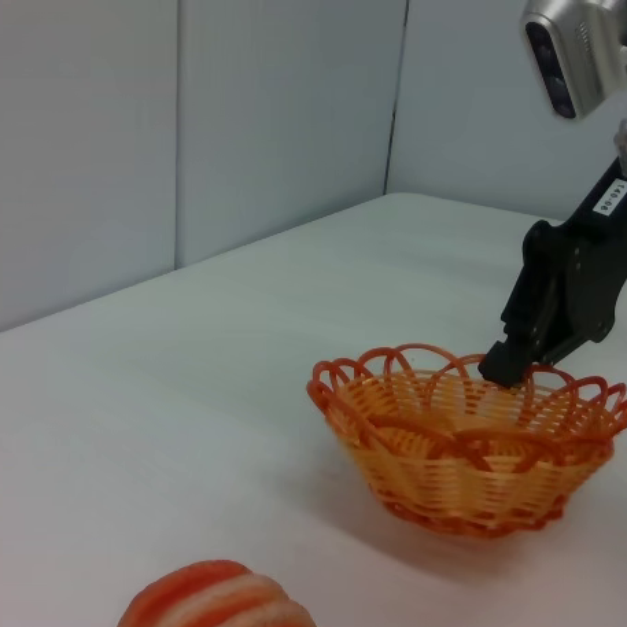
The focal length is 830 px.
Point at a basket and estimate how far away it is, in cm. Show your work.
Position in the image: (465, 456)
Endpoints: (327, 419), (597, 468)
Apparent size = sqrt((597 - 327)**2 + (468 - 419)**2) = 274 px
True size ~ 11.1 cm
Depth = focal length * true size / apparent size = 830 * 11.1 / 274 = 33.6 cm
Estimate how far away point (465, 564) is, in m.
0.353
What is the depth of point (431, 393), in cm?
41.1
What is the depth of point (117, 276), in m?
0.627
